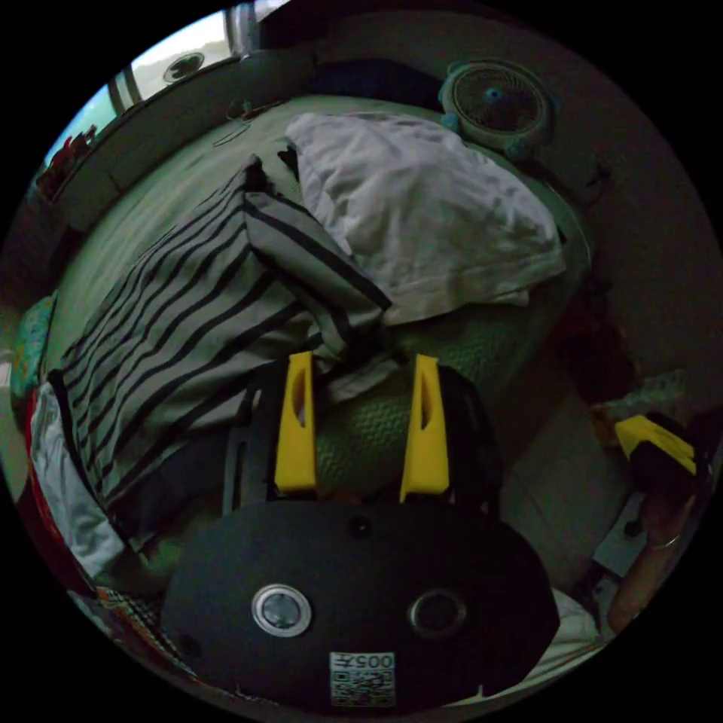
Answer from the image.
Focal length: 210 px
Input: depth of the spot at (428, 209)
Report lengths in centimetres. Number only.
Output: 15.3
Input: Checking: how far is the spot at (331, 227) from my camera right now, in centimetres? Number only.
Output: 17.7
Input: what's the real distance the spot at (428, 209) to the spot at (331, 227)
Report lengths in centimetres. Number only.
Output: 9.3
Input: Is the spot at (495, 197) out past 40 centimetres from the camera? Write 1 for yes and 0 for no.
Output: 0
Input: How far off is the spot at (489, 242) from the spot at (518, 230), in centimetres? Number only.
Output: 5.8
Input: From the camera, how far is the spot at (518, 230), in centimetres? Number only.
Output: 17.4
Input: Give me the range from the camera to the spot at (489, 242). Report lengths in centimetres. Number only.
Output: 17.2
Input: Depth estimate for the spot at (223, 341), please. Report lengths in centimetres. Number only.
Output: 16.3
